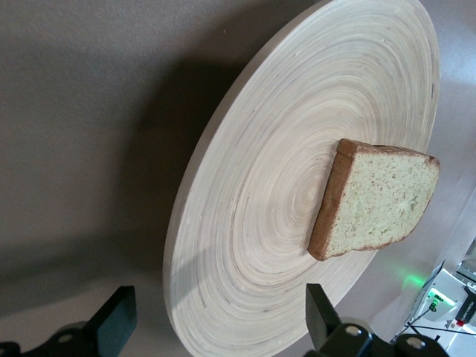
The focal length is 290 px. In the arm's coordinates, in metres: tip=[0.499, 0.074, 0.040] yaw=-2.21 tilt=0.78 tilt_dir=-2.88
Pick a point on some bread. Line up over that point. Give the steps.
Bread: at (381, 186)
Going straight down, the gripper lands at: (205, 271)
Error right in the image: about 0.187 m
Error up in the image: about -0.007 m (measured parallel to the ground, though from here the point appears above the landing spot)
Image right, in the arm's axes = (cos(yaw), sin(yaw)) = (cos(-2.21), sin(-2.21)) = (-0.597, -0.803)
Image up, in the arm's axes = (-sin(yaw), cos(yaw)) = (0.803, -0.597)
Move = error right * image right + error up * image up = 0.187 * (-0.597, -0.803) + (-0.007) * (0.803, -0.597) = (-0.117, -0.146) m
Target = tip + move = (0.499, 0.074) + (-0.117, -0.146) = (0.382, -0.072) m
Length of the move = sqrt((-0.117)^2 + (-0.146)^2) = 0.187 m
Lined up already (within 0.02 m)? 0.187 >= 0.02, so no
